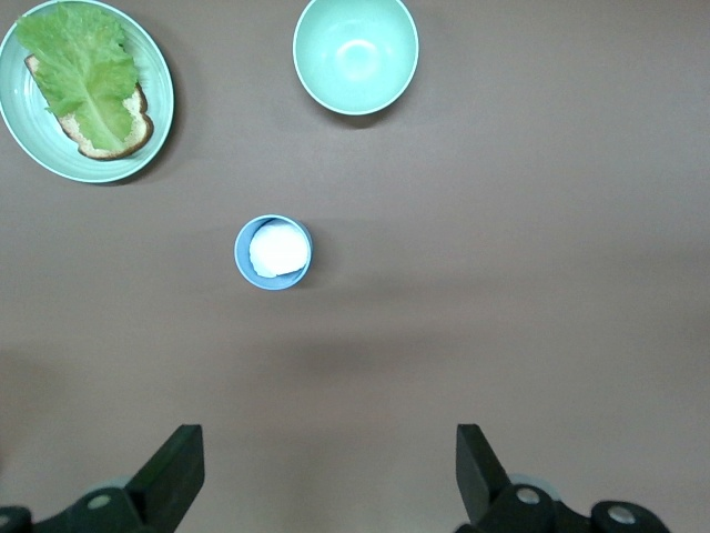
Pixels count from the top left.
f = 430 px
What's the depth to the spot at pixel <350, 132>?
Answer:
The picture puts the spot at pixel <350, 132> at a depth of 522 millimetres.
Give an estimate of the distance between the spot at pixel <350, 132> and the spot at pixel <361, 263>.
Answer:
The actual distance between the spot at pixel <350, 132> and the spot at pixel <361, 263> is close to 162 millimetres.
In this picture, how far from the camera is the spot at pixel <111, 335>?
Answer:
From the lens, the spot at pixel <111, 335> is about 564 millimetres away.
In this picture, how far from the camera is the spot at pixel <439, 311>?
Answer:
In camera coordinates, the spot at pixel <439, 311> has a depth of 562 millimetres.
